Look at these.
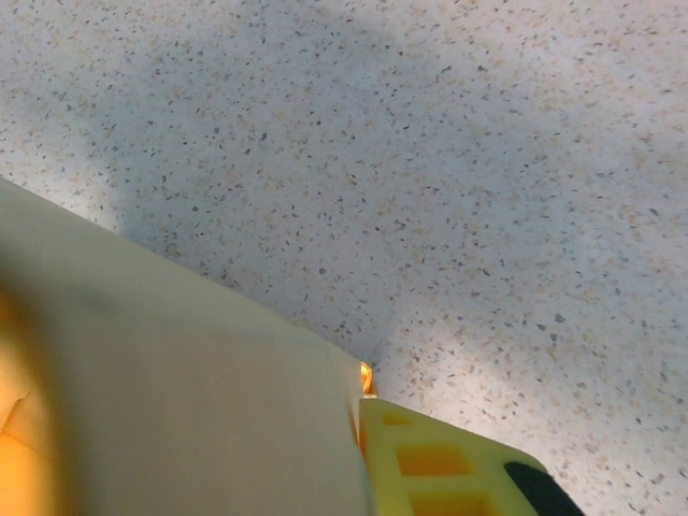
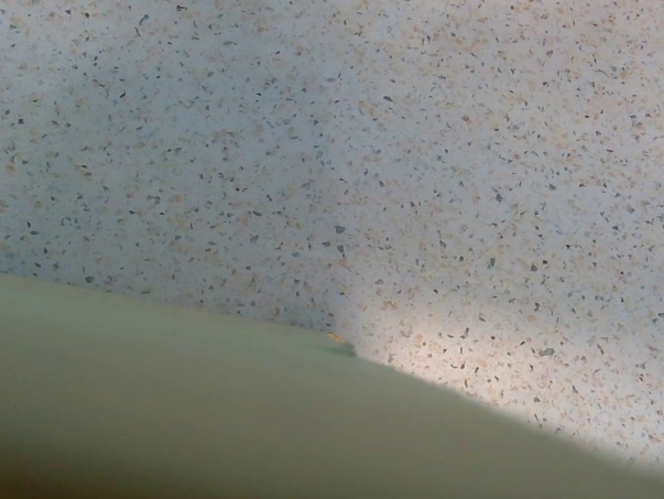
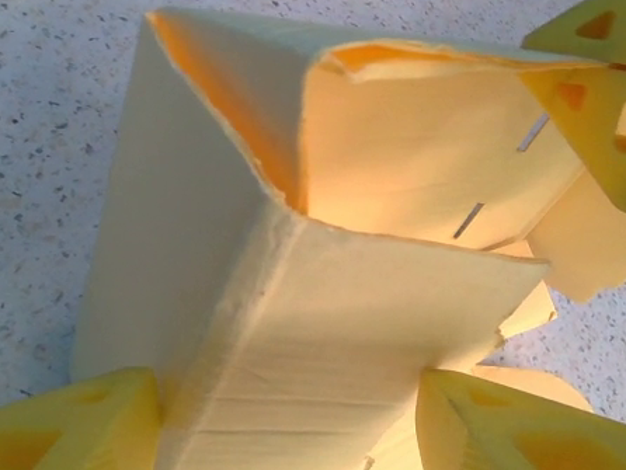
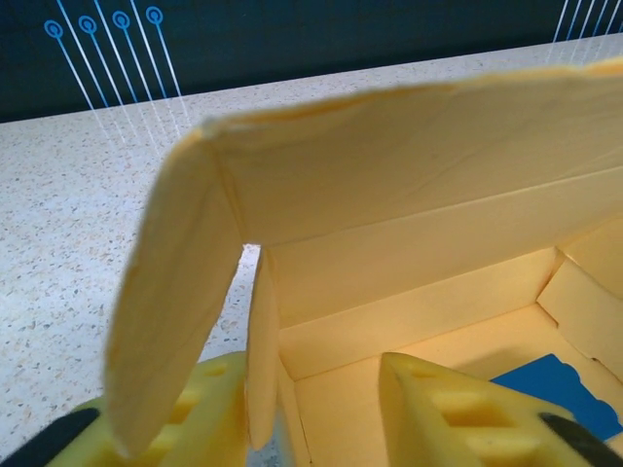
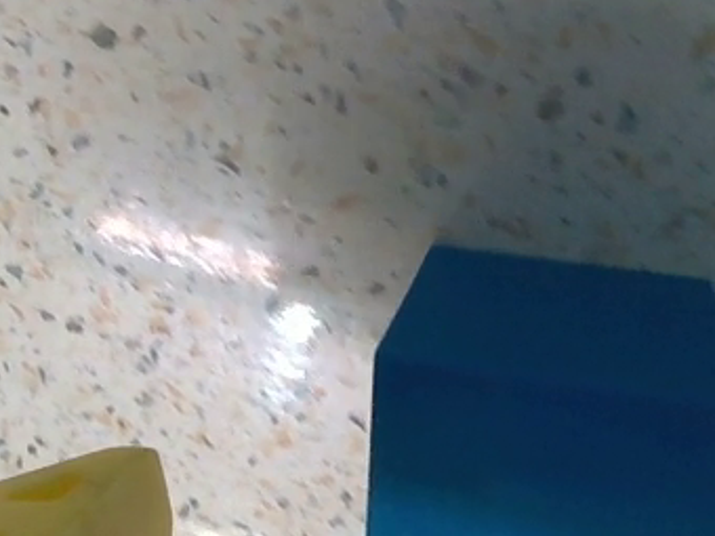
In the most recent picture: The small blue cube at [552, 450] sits eighty-five millimetres from the camera.
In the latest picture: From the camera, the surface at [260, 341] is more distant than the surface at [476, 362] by forty-three millimetres.
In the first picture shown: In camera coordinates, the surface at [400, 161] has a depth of two hundred thirteen millimetres.
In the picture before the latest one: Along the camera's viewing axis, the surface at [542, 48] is four hundred seventy-two millimetres out.
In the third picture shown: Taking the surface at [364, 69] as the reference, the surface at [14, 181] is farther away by ninety-three millimetres.
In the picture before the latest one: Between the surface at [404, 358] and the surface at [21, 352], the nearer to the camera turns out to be the surface at [404, 358].
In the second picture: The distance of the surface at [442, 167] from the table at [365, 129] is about forty-one millimetres.
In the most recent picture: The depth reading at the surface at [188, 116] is one hundred eighteen millimetres.
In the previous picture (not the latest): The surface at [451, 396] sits seventy millimetres from the camera.
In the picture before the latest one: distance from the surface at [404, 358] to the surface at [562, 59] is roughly five hundred four millimetres
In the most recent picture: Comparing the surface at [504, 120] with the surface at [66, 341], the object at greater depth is the surface at [66, 341].
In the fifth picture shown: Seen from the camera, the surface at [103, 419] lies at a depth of one hundred forty-three millimetres.
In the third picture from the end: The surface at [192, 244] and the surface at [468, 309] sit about forty-three millimetres from each other.
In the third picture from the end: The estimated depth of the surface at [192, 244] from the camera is seventy-five millimetres.
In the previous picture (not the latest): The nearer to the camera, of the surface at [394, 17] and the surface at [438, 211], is the surface at [438, 211].
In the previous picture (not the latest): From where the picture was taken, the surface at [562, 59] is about four hundred thirty-nine millimetres away.
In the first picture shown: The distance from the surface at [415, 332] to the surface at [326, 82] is one hundred forty-one millimetres.
